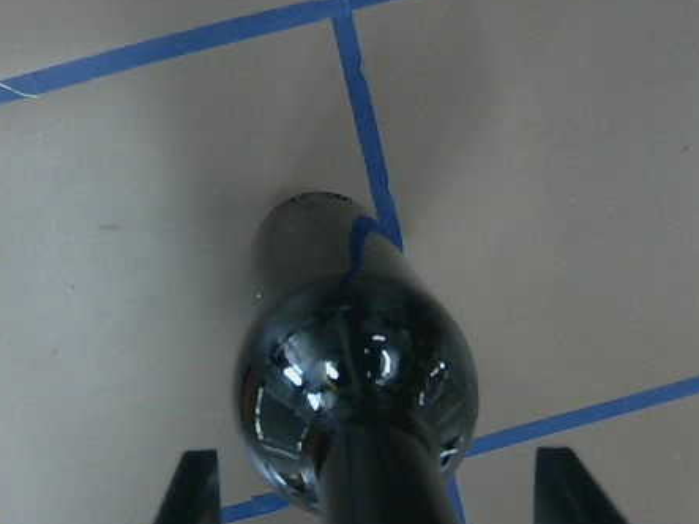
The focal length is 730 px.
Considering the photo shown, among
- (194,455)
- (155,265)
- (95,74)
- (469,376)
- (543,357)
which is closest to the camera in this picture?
(194,455)

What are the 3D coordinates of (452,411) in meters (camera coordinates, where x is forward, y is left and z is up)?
(0.205, -0.028, -0.041)

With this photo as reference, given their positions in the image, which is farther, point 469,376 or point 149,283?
point 149,283

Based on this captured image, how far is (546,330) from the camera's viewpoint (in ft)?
1.271

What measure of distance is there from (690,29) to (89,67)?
0.283 m

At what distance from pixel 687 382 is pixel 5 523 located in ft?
1.210

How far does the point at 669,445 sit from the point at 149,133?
1.062 feet

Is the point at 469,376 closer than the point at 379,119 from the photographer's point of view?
Yes

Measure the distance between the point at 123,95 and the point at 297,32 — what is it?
85 mm

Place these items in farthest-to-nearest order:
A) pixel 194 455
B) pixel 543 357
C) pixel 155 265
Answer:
pixel 543 357, pixel 155 265, pixel 194 455

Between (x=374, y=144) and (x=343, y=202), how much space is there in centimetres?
3.5

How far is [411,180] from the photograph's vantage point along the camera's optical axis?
1.168ft

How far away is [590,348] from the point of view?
15.49 inches

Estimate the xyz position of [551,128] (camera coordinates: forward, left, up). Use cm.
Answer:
(35.7, -9.8, 6.5)

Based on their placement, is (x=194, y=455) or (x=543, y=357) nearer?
(x=194, y=455)

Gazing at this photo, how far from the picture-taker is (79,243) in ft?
1.132

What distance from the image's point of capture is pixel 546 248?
0.375 metres

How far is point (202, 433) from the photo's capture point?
38.1 centimetres

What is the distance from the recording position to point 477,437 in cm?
40.0

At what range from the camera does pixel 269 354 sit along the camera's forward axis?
204mm

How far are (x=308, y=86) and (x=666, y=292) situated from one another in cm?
21.5

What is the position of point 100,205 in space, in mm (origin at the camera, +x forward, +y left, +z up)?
(341, 118, 27)

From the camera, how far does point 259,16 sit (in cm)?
32.6
